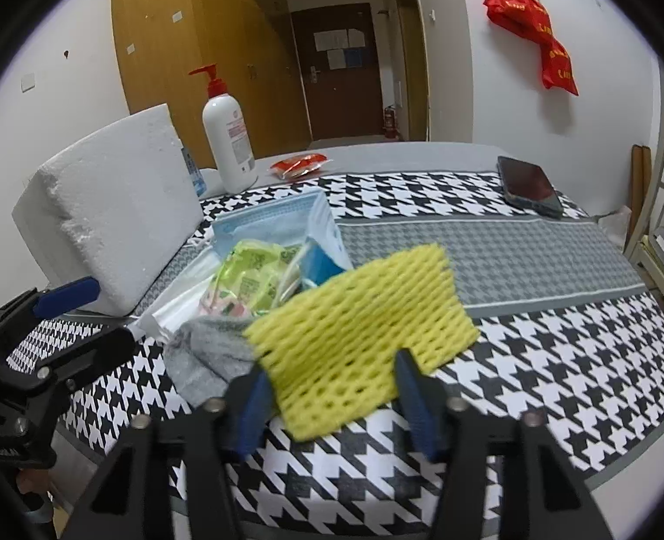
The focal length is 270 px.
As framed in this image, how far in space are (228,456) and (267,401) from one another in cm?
3.8

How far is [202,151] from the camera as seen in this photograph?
1.289 metres

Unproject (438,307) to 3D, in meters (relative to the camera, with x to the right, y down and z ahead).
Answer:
(0.057, 0.019, 0.133)

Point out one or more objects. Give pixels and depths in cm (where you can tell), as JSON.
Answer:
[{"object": "big white foam block", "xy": [111, 223], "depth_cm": 17.0}, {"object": "phone", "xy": [528, 185], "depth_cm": 25.5}, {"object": "green packet", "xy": [247, 266], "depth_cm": 15.2}, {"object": "grey cloth", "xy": [208, 358], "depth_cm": 12.3}, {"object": "pump bottle", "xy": [228, 135], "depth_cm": 30.5}, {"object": "yellow foam net", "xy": [361, 326]}]

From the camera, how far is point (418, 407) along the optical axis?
0.080 metres

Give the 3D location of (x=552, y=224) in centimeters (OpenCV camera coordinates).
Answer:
(23.2, -5.2, 20.8)

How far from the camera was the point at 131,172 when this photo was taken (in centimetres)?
18.6

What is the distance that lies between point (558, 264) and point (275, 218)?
0.234 meters

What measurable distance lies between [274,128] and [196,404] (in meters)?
2.405

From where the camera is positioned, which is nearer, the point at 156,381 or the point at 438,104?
the point at 156,381

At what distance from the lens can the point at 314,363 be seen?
0.367ft

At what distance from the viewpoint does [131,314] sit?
0.644ft

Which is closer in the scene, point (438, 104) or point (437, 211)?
point (437, 211)

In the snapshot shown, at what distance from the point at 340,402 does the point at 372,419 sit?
2.0cm

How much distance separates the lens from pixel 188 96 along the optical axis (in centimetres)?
105.9

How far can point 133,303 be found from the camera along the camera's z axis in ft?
0.647

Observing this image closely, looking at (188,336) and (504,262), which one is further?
(504,262)

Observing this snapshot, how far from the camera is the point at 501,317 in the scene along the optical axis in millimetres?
143
